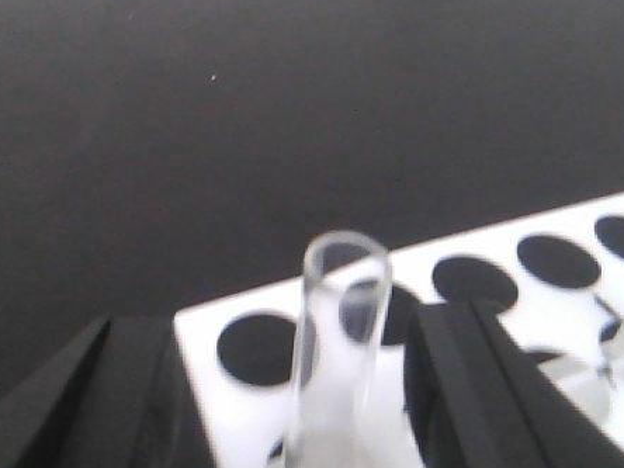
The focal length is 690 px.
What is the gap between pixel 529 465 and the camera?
0.266 ft

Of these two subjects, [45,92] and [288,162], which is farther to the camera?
[45,92]

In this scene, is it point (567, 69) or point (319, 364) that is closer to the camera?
point (319, 364)

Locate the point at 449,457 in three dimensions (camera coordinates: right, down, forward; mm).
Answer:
(17, 28, 90)

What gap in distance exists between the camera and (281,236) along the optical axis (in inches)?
13.44

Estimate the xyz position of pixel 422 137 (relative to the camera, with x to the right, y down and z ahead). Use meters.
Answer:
(0.066, -0.058, 0.415)

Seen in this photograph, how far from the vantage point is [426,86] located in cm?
45.8

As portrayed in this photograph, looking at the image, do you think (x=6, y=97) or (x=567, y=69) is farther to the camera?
(x=567, y=69)

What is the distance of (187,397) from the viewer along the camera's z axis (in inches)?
9.86

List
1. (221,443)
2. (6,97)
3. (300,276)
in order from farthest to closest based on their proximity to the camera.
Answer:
(6,97) → (300,276) → (221,443)

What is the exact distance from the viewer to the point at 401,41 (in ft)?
1.655

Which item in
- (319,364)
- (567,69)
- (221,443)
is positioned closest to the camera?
(319,364)

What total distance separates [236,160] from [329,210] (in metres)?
0.063

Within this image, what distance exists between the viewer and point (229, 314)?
0.590 ft

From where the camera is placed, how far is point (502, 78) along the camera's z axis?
47.4 cm

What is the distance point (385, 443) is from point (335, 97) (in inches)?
12.30

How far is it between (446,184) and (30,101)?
251mm

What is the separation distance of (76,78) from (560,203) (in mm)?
300

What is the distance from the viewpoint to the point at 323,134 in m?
0.409

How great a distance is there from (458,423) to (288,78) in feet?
1.272

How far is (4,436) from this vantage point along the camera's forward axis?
80 mm

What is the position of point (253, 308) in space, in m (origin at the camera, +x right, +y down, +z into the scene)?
(-0.015, 0.019, 0.182)

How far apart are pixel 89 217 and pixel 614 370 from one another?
0.816 feet
